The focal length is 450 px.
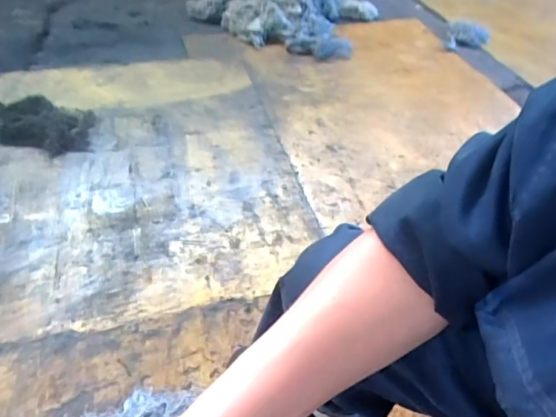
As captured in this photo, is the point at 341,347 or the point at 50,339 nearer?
the point at 341,347

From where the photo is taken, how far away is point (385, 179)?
45.53 inches

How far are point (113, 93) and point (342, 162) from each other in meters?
0.739

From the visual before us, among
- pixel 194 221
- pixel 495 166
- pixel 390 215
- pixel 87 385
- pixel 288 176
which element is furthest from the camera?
pixel 288 176

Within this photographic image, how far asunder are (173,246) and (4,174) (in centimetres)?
48.7

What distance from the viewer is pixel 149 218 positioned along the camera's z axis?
105.0 cm

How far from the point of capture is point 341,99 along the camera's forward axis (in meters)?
1.401

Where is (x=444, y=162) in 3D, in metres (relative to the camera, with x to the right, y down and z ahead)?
(0.446, -0.122, 1.182)

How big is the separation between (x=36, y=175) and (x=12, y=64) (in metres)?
0.593

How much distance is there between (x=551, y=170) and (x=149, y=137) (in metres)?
1.157

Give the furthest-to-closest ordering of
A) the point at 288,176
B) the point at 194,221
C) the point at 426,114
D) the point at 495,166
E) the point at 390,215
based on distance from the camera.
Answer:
the point at 426,114
the point at 288,176
the point at 194,221
the point at 390,215
the point at 495,166

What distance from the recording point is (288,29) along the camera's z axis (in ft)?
5.223

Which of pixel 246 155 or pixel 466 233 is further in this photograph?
pixel 246 155

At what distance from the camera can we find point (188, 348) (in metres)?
0.835

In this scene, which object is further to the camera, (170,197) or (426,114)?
(426,114)

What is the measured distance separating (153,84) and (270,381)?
130.7 centimetres

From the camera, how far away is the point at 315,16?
1.628 m

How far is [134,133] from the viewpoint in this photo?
126.9cm

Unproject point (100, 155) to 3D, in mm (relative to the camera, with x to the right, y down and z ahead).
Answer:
(-465, -141, 1198)

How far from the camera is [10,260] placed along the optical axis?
95.9cm

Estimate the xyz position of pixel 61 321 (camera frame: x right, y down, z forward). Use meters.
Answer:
(-0.398, 0.207, 0.866)

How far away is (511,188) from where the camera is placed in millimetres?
258

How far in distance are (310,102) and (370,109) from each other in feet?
0.618
